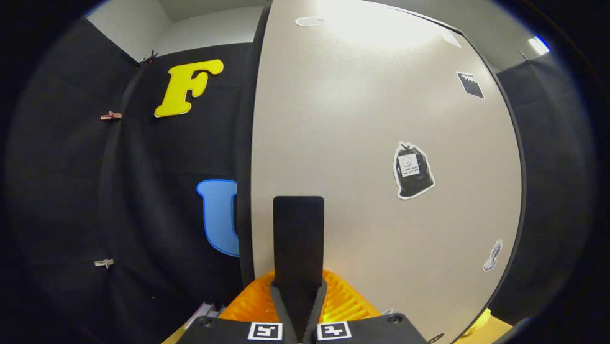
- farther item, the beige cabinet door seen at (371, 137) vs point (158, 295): point (158, 295)
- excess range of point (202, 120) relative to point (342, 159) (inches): 17
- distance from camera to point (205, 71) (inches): 25
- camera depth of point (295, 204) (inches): 5
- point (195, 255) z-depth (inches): 21
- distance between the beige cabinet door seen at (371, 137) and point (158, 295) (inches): 36
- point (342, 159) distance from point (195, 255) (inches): 25
